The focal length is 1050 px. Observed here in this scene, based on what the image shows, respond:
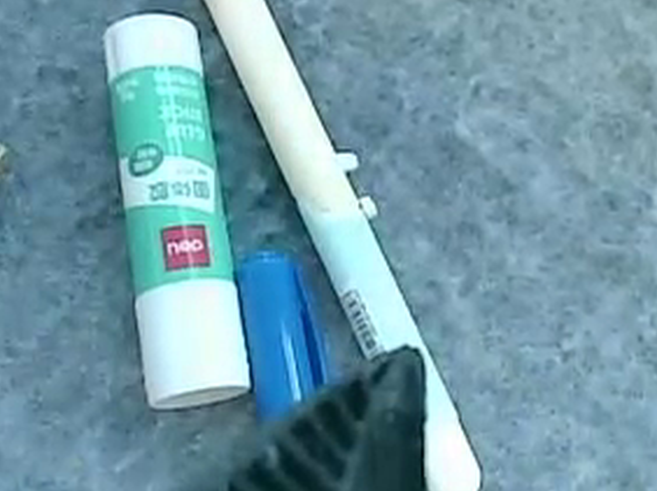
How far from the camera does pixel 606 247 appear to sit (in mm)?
226

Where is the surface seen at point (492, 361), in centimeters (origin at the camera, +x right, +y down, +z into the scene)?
(3.4, 2.5, 22.0)

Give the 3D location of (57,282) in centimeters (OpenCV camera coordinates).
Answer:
(-5.5, 0.7, 23.0)

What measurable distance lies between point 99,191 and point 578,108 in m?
0.107

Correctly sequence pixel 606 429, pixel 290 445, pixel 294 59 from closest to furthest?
pixel 290 445 < pixel 606 429 < pixel 294 59

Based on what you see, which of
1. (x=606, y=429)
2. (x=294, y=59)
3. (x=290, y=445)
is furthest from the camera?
(x=294, y=59)

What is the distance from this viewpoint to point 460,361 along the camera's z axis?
0.220m

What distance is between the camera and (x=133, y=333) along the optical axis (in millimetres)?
227

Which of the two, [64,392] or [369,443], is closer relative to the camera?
[369,443]

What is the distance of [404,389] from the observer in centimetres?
11.9

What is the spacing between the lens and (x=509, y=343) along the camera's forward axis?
221 millimetres

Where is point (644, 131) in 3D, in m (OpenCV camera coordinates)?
(0.072, -0.026, 0.233)

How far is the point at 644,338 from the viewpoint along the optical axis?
0.721ft

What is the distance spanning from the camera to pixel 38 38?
245mm

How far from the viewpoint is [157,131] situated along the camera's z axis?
220mm

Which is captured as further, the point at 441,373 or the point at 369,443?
the point at 441,373

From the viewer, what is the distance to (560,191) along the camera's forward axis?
0.230 meters

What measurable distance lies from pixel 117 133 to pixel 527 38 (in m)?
0.093

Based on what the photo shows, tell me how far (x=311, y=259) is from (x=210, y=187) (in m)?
0.026

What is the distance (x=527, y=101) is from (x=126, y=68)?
8.7cm

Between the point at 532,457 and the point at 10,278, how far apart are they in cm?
11.3
